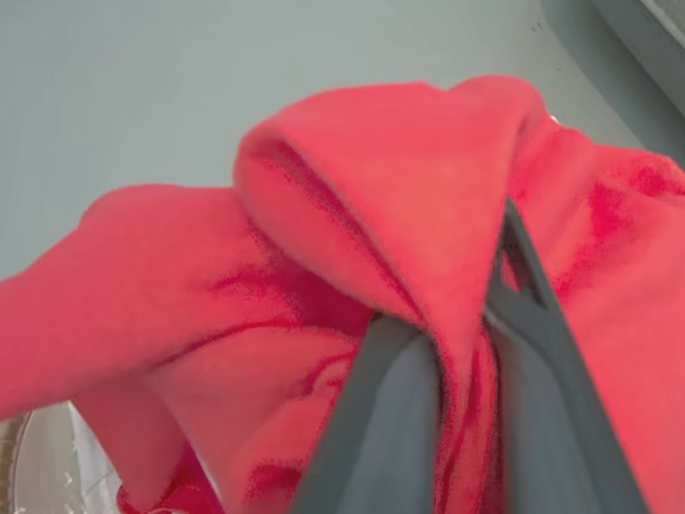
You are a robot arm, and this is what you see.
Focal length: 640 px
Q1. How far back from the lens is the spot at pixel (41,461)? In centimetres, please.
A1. 27.2

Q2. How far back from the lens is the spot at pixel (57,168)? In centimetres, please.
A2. 46.3

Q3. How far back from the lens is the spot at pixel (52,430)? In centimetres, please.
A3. 27.6

